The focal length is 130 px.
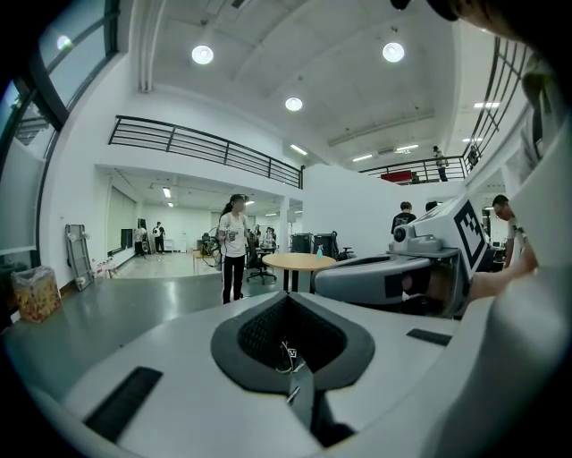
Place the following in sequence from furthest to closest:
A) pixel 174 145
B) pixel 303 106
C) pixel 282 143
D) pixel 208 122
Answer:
1. pixel 282 143
2. pixel 303 106
3. pixel 208 122
4. pixel 174 145

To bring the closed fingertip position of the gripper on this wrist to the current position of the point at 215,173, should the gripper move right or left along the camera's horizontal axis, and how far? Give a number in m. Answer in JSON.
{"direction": "left", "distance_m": 1.843}

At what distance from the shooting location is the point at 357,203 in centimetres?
378.4

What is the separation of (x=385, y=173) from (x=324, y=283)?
6.408m

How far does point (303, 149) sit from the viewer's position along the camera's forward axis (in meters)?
5.981

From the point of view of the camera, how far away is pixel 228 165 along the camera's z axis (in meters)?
3.454

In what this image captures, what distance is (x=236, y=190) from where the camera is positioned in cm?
409.6

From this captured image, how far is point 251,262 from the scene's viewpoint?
287.7cm

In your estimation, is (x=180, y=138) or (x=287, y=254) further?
(x=180, y=138)

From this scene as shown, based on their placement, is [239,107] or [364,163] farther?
[364,163]

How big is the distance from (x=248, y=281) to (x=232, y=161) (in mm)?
3313

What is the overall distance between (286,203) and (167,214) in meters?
6.119

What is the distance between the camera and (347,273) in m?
0.096

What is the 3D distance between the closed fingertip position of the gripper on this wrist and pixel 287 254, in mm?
2059

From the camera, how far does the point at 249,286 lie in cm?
254.8

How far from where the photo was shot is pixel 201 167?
9.724 feet

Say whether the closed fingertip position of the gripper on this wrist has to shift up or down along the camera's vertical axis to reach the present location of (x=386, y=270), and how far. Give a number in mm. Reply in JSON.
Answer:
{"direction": "up", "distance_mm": 20}

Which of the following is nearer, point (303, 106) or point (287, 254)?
point (287, 254)

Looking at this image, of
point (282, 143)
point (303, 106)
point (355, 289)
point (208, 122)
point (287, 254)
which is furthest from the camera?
point (282, 143)

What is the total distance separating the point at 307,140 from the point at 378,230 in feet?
16.332

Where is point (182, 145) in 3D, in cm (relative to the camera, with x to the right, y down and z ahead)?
(-264.3, -206.6, 268.4)

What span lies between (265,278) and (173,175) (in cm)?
345.7

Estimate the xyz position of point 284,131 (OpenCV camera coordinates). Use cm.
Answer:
(-2.7, -382.2, 482.6)

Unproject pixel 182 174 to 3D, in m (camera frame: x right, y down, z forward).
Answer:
(-2.470, -1.218, 2.689)

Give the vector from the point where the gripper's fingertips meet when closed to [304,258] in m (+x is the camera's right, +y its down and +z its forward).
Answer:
(0.255, 0.413, 1.721)

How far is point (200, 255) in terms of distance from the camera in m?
3.104

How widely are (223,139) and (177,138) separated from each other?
4.273 feet
